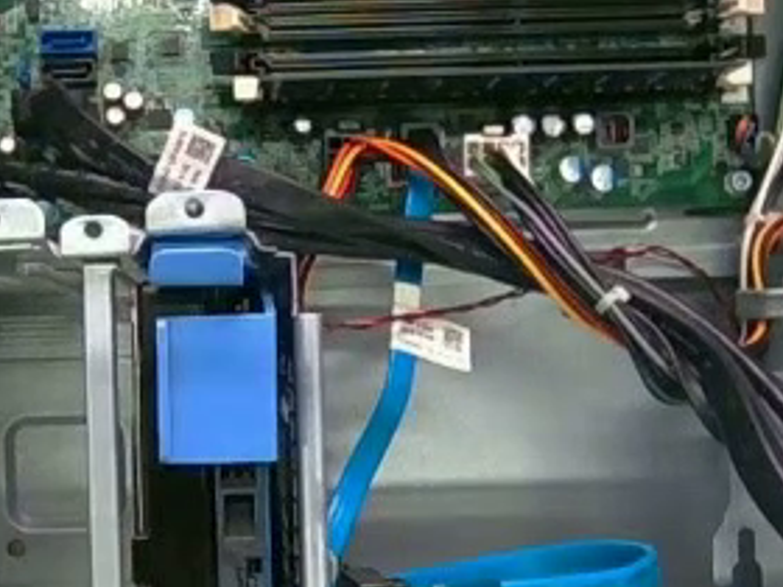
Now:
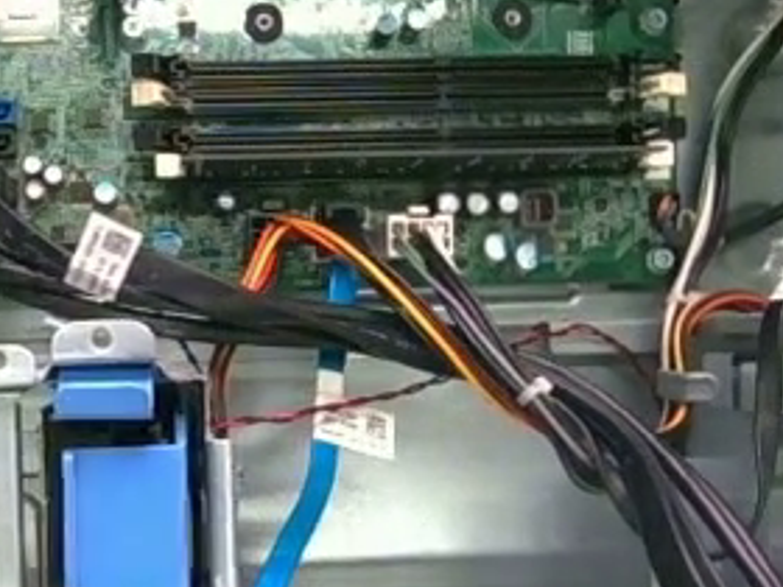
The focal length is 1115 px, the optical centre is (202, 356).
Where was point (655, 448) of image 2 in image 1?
[735, 354]
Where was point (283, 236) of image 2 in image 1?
[360, 154]
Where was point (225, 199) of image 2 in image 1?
[301, 124]
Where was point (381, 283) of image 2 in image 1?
[458, 195]
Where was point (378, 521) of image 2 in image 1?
[452, 447]
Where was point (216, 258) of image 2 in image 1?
[293, 181]
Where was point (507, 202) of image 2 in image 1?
[582, 124]
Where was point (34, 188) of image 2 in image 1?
[115, 114]
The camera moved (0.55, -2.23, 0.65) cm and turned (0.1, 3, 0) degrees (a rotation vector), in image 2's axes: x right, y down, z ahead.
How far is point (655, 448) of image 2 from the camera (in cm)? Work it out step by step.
Match in image 1: (735, 354)
Lens distortion: small
Without the rotation = (735, 354) rotated by (-0.1, -3, 0) degrees = (665, 356)
Parallax in y = 356 − 448 = -92 px
Pixels from centre = 356 − 356 = 0 px
Depth = (focal length × move down − pixels from centre × move ahead) / parallax = (1115 × (-2.23) − 0 × 0.65) / (-92) = (-2486.45 − 0) / (-92) = -2486.45 / (-92) = 27.0 cm
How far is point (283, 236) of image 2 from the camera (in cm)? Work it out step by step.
Match in image 1: (360, 154)
Lens distortion: small
Without the rotation = (360, 154) rotated by (-0.1, -3, 0) degrees = (301, 157)
Parallax in y = 157 − 236 = -79 px
Pixels from centre = 157 − 356 = -199 px
Depth = (focal length × move down − pixels from centre × move ahead) / parallax = (1115 × (-2.23) − (-199) × 0.65) / (-79) = (-2486.45 − (-129.35)) / (-79) = -2357.1 / (-79) = 29.8 cm
